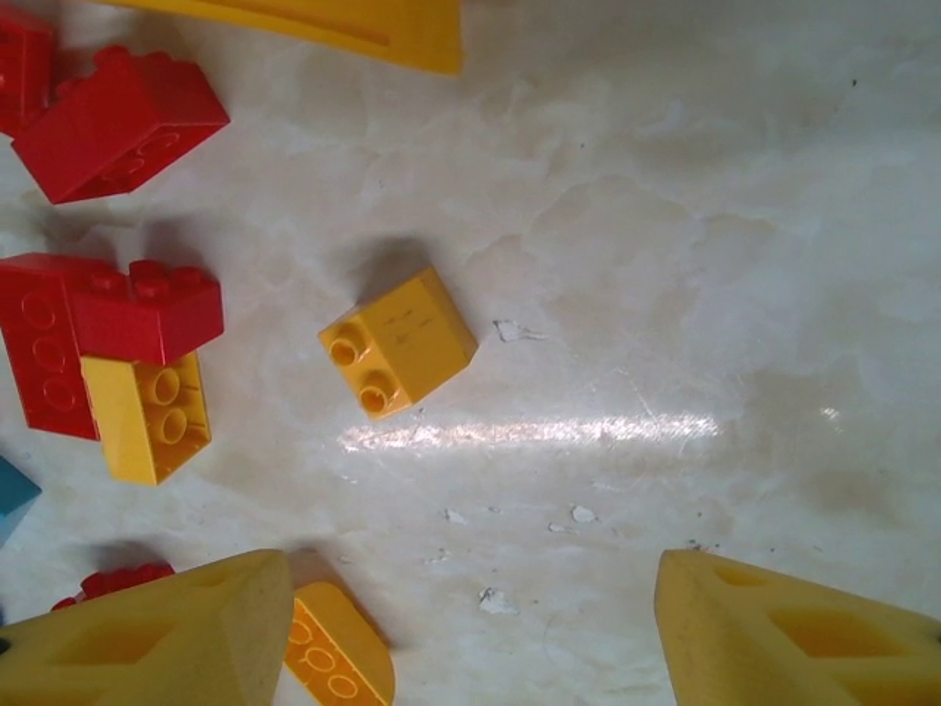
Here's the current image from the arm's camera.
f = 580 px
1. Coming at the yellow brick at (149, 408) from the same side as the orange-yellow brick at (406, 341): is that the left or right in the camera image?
right
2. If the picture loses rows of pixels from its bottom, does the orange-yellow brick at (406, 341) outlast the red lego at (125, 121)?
no
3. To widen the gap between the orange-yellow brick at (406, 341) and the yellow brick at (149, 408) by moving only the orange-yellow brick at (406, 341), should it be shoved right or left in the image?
right
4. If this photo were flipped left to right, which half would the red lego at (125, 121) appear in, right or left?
right
